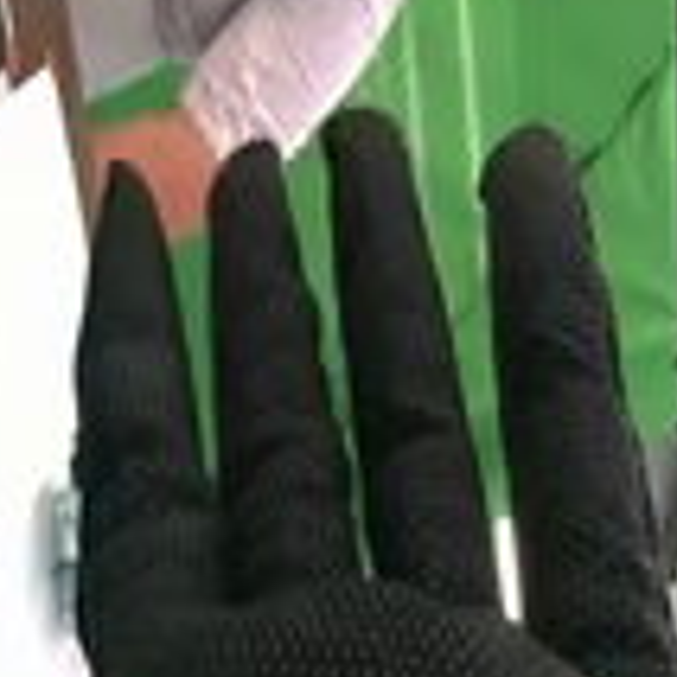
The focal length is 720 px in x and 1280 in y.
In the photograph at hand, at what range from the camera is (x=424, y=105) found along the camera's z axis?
4.254 feet

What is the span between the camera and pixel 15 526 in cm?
31.9

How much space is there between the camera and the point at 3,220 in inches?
13.34

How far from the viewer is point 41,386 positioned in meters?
0.362

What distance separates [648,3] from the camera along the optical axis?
4.301 ft

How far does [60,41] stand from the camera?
1.483ft

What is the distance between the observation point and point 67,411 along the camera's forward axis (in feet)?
1.293

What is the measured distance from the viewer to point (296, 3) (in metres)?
0.735

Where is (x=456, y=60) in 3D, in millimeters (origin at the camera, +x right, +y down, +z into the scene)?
(215, -285, 1289)

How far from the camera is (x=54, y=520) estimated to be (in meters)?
0.361
